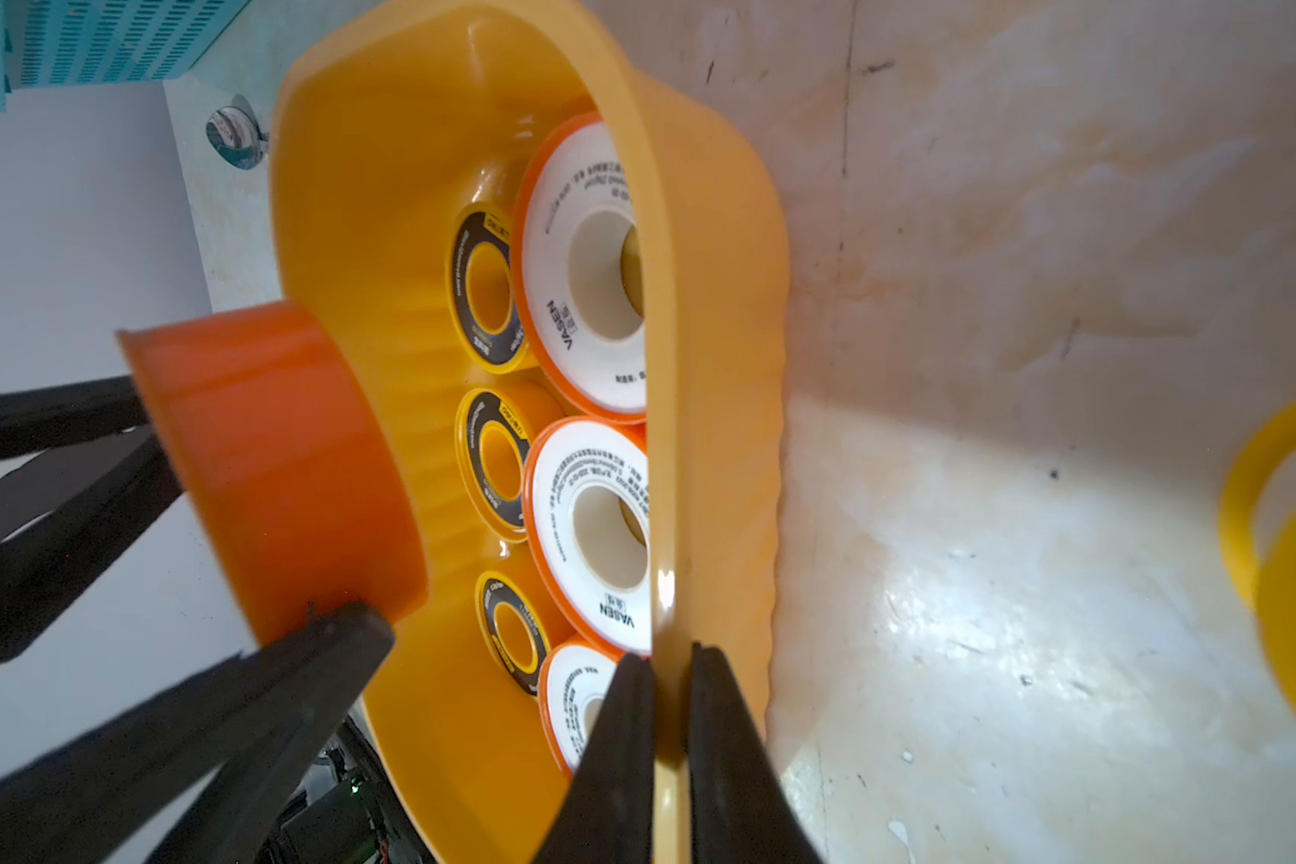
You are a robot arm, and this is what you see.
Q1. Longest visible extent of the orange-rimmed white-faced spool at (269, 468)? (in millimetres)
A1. 55 mm

